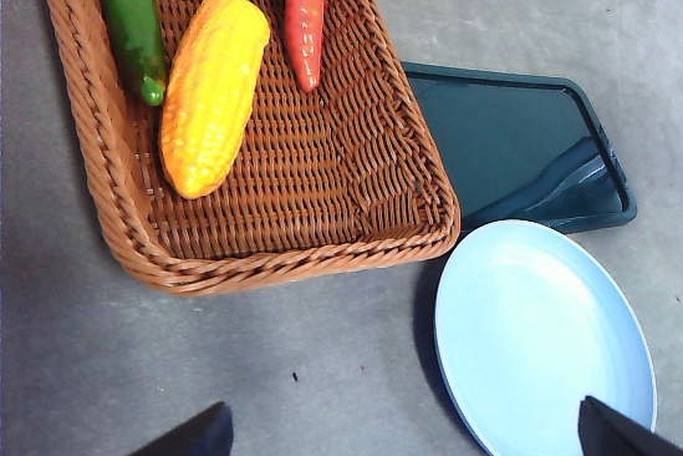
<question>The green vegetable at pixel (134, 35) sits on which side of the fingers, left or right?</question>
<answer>Left.</answer>
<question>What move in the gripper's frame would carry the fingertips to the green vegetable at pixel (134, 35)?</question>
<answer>6.0 inches left, 3.4 inches up and 9.5 inches forward.</answer>
